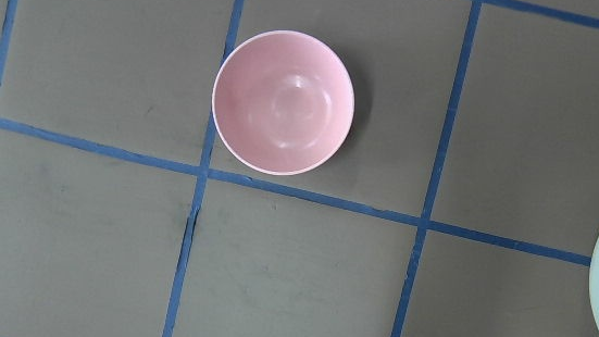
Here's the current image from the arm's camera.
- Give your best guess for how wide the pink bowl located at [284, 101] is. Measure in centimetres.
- 13.5 centimetres
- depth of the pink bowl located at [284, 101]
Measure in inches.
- 20.5 inches
